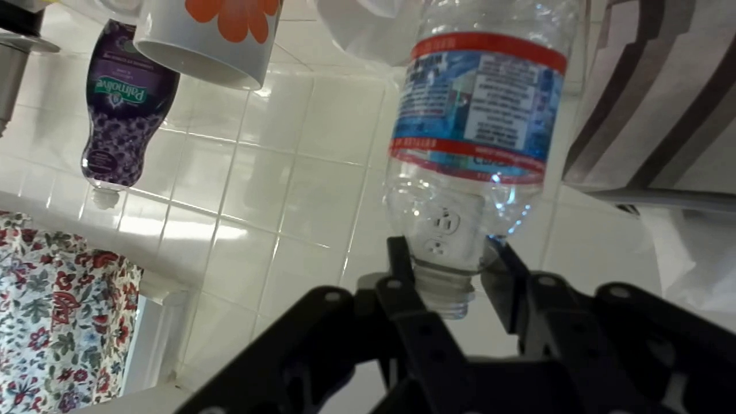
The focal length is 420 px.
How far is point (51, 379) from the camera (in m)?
0.626
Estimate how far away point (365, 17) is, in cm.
29.4
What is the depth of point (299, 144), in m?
0.568
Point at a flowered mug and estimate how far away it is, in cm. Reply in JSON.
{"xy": [205, 36], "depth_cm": 25.0}
